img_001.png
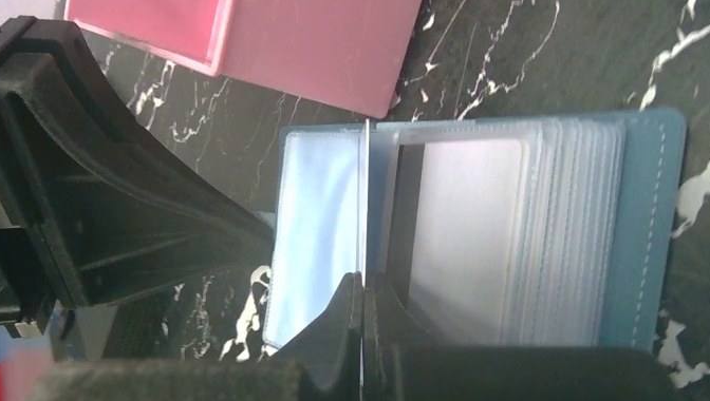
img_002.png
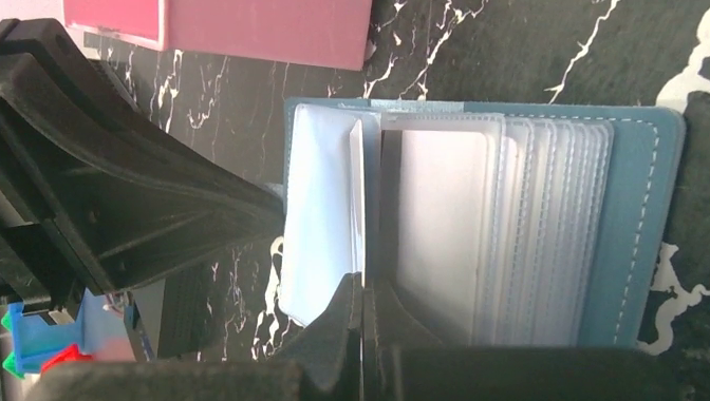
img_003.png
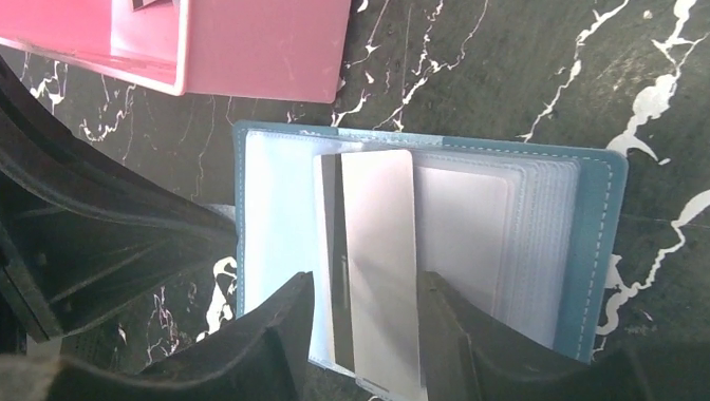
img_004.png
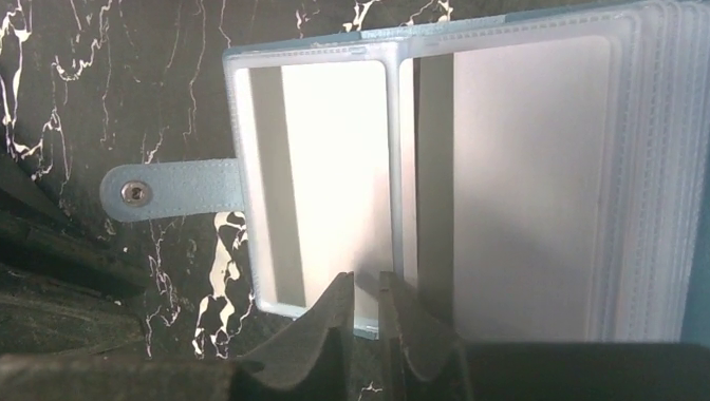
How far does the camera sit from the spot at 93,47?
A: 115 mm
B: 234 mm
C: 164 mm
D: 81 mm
B
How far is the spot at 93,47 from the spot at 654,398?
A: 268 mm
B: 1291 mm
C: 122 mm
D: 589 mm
A
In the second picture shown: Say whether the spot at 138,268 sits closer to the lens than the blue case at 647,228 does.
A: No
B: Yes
A
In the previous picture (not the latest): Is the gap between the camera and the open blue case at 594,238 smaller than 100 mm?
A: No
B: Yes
A
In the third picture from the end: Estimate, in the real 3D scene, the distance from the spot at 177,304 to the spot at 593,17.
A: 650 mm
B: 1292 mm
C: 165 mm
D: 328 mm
D
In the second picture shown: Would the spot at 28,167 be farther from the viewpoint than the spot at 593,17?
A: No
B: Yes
B
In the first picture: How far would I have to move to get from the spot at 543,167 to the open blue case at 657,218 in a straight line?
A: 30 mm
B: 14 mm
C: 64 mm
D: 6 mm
A
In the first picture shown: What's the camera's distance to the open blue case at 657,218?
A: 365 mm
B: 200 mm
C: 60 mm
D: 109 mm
D
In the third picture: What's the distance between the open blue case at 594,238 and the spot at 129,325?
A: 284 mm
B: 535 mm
A
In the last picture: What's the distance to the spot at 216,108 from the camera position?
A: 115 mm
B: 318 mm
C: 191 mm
C
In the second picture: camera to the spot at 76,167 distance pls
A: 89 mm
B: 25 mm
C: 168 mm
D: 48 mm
C
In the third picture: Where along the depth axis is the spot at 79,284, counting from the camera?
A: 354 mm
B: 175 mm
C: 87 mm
B
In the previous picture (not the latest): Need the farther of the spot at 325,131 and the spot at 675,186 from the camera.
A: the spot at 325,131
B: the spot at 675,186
A
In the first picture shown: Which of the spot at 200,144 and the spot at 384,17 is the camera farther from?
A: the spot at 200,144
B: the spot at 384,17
A
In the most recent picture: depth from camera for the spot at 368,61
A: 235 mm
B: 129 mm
B
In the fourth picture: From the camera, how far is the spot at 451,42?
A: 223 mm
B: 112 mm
B
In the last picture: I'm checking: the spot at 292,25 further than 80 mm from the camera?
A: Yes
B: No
A
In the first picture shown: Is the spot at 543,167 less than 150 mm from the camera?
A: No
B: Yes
B
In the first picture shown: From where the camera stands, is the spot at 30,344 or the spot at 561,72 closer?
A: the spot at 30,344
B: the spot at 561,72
B
